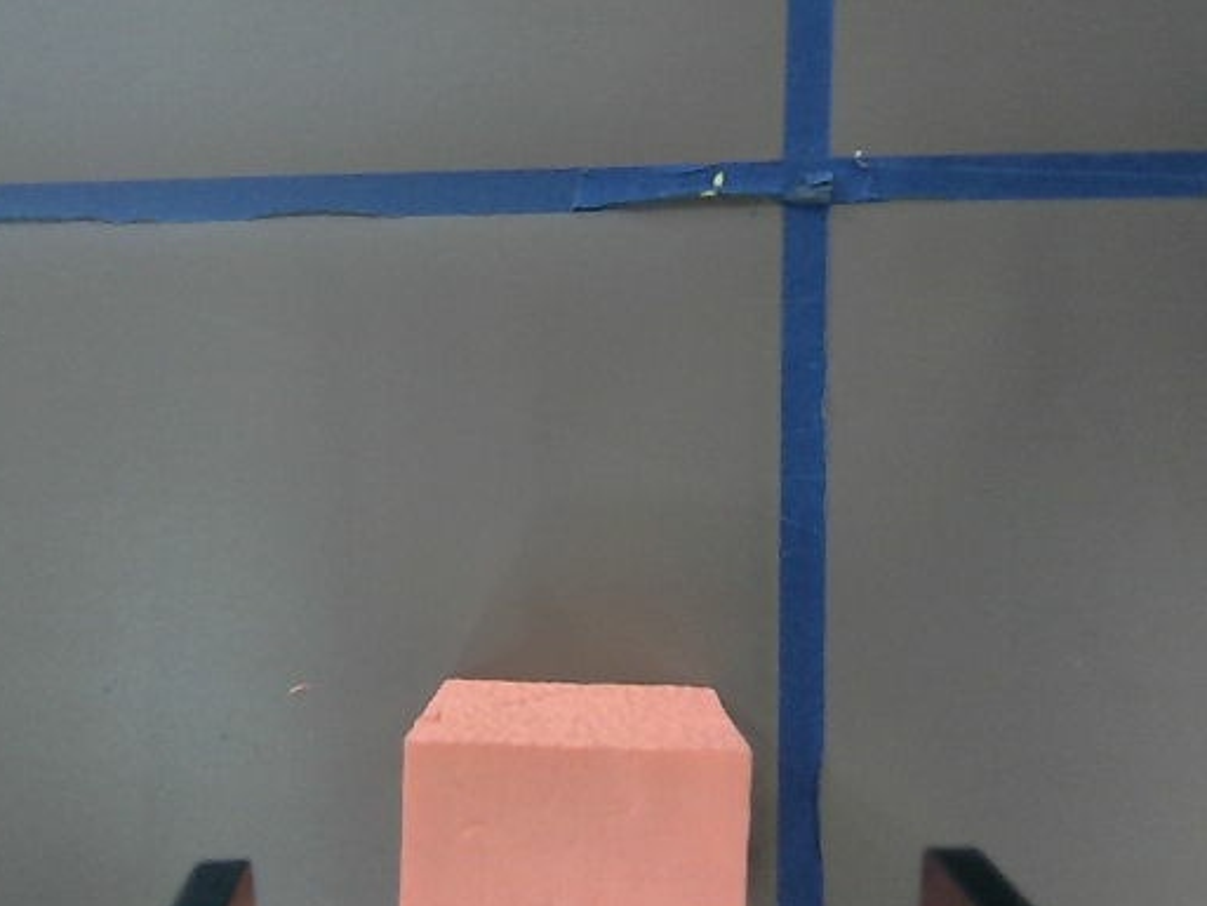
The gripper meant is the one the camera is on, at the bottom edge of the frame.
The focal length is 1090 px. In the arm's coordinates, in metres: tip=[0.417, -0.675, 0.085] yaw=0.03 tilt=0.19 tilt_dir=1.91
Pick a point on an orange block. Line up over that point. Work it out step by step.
Orange block: pixel (575, 829)
Going straight down, the gripper lands at: (580, 839)
Offset right in the picture: about -0.001 m
Offset up in the picture: about 0.001 m
Picture right, in the arm's axes = (cos(yaw), sin(yaw)) = (cos(0.03), sin(0.03)) = (1.000, 0.030)
Picture up, in the arm's axes = (-sin(yaw), cos(yaw)) = (-0.030, 1.000)
Move = offset right * picture right + offset up * picture up = -0.001 * (1.000, 0.030) + 0.001 * (-0.030, 1.000) = (-0.001, 0.001) m
New position = tip + move = (0.417, -0.675) + (-0.001, 0.001) = (0.416, -0.674) m
Length of the move = sqrt((-0.001)^2 + 0.001^2) = 0.001 m
Lined up before moving (within 0.02 m)? 0.001 < 0.02, so yes
